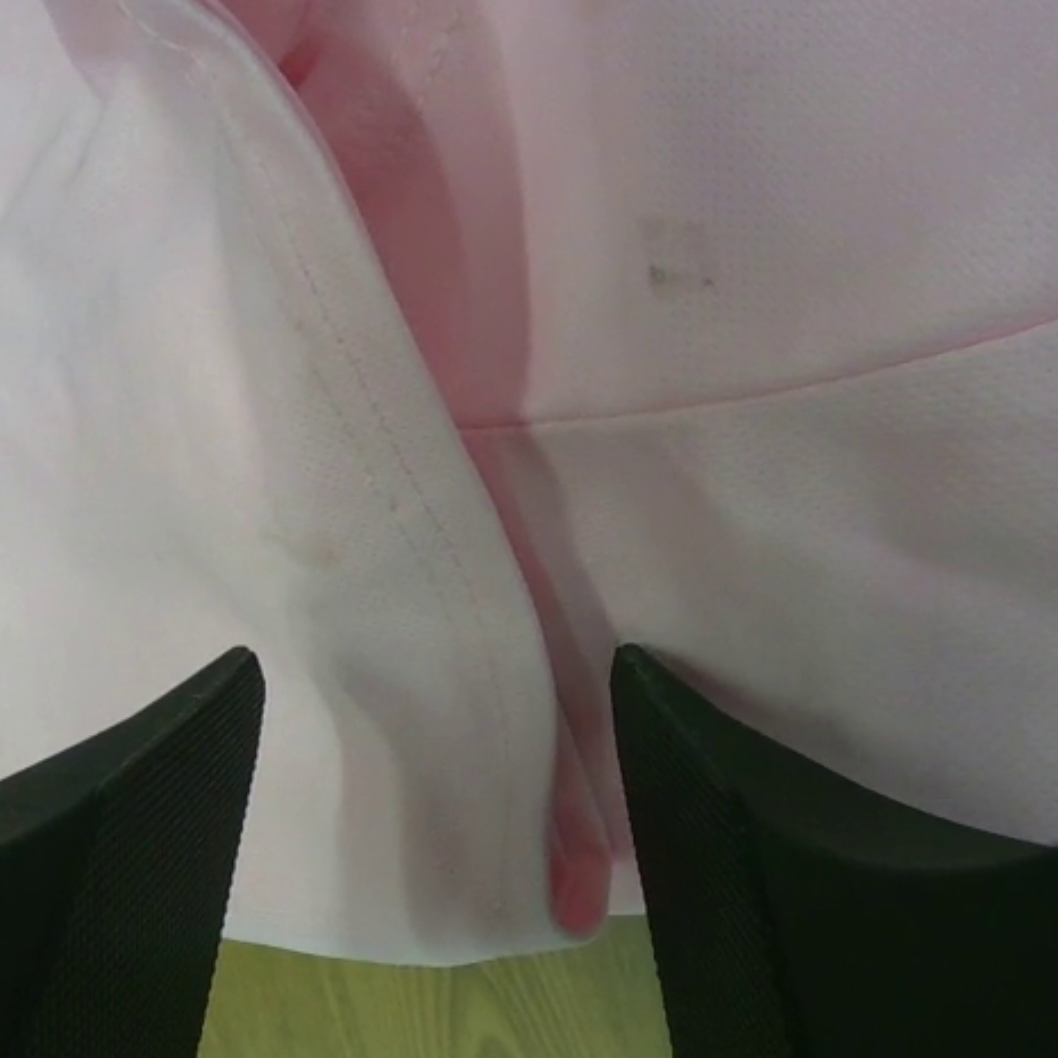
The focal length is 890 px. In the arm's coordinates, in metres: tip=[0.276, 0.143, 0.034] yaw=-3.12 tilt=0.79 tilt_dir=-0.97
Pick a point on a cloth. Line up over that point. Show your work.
Cloth: pixel (48, 248)
Where the gripper would land: (432, 666)
Gap right in the picture ≈ -0.086 m
Gap up in the picture ≈ 0.072 m
Picture right, in the arm's axes = (cos(yaw), sin(yaw)) = (cos(-3.12), sin(-3.12)) = (-1.000, -0.022)
Picture up, in the arm's axes = (-sin(yaw), cos(yaw)) = (0.022, -1.000)
Move = gap right × picture right + gap up × picture up = -0.086 × (-1.000, -0.022) + 0.072 × (0.022, -1.000) = (0.088, -0.070) m
Goal = tip + move = (0.276, 0.143) + (0.088, -0.070) = (0.364, 0.073) m
Length of the move = √(0.088² + (-0.070)²) = 0.112 m
Lined up to begin with (within 0.02 m)? 0.112 ≥ 0.02, so no
